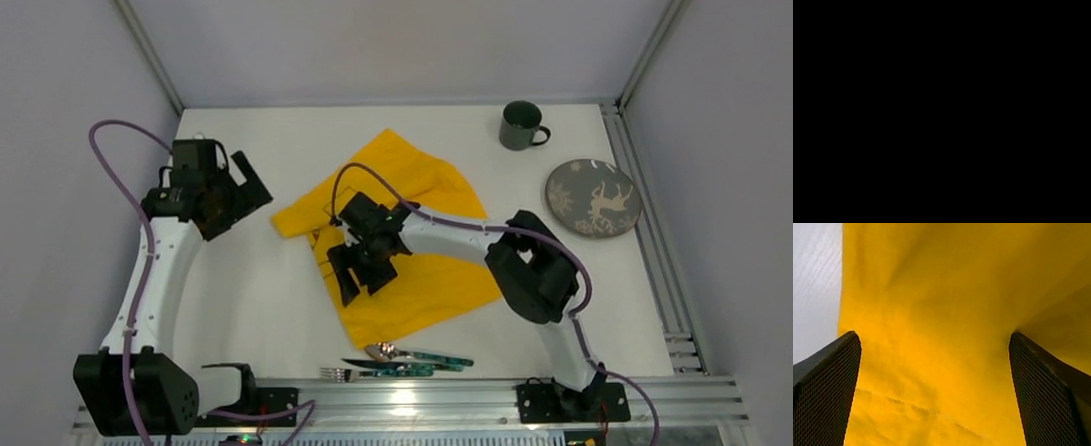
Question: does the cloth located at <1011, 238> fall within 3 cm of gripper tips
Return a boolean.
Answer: False

